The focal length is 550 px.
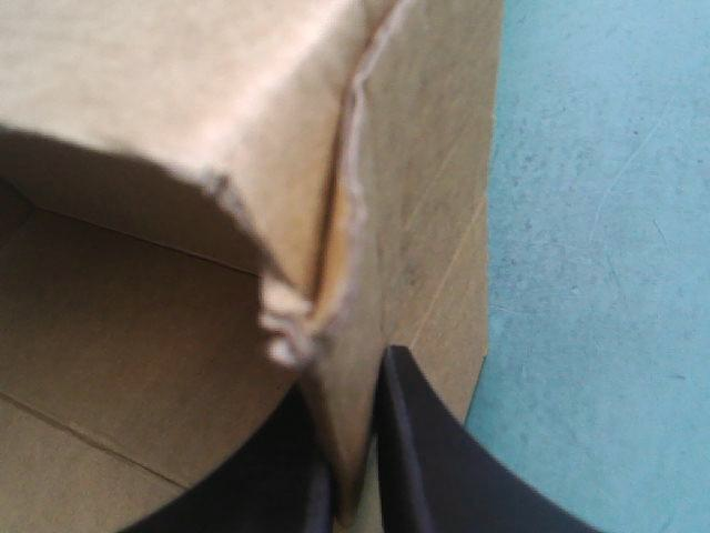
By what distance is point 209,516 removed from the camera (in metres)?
0.061

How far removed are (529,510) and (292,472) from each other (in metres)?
0.030

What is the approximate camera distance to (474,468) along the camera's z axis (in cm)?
7.5

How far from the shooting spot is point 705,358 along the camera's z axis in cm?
23.9

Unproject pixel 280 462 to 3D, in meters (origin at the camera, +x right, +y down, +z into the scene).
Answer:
(-0.010, 0.030, 0.075)

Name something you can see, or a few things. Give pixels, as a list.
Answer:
- teal-green cover (599, 278)

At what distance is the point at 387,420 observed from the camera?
0.306 ft

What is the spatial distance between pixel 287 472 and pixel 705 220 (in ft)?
0.883

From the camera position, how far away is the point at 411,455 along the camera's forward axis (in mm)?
78

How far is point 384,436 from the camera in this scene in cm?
9.8

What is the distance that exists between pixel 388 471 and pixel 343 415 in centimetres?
1.4

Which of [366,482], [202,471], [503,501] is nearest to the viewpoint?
[503,501]

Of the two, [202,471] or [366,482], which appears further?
[202,471]

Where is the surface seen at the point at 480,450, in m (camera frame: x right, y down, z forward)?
(0.018, 0.030, 0.080)

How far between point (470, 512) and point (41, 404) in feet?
0.876

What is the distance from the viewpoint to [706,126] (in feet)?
0.964

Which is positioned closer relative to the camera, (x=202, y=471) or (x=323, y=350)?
(x=323, y=350)

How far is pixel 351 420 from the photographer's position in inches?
3.49
